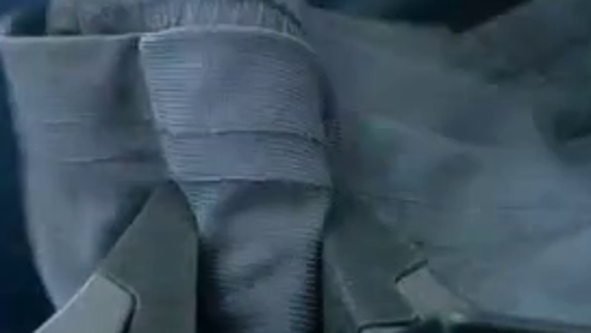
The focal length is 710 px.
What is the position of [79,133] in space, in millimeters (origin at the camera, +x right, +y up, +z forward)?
(-35, 5, 109)

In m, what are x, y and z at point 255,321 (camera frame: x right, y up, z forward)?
(-0.005, -0.018, 0.085)

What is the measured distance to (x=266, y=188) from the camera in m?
0.093

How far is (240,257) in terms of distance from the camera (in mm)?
87

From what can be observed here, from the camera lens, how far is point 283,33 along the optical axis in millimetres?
100

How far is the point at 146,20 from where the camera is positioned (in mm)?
101

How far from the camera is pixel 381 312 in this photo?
0.071 m

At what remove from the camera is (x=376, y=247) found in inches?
3.35

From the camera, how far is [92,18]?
10.5 cm

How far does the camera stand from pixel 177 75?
9.6 cm

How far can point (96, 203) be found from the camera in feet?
0.371

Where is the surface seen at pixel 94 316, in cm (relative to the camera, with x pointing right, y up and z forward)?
(-1.9, -1.4, 6.6)
